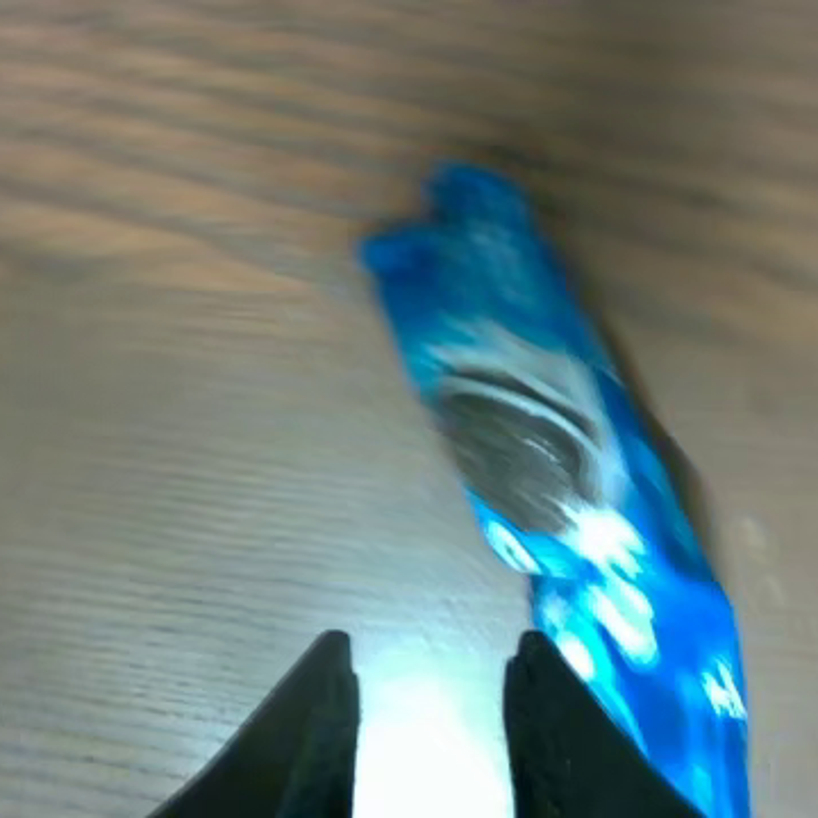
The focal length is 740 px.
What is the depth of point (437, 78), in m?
0.201
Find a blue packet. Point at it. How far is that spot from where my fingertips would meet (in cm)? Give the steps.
Where the fingertips would meet: at (419, 671), depth ~ 9.5 cm
Blue packet: at (507, 364), depth ~ 18.5 cm
Forward = object depth - fingertip depth = 18.5 - 9.5 = 9.0 cm
Right of the fingertips ~ 2.1 cm
Down from the fingertips ~ -4.5 cm
Distance = sqrt(forward**2 + right**2 + down**2) = sqrt(9.0**2 + 2.1**2 + (-4.5)**2) = 10.3 cm
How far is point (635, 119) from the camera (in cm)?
20.0
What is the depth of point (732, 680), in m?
0.199
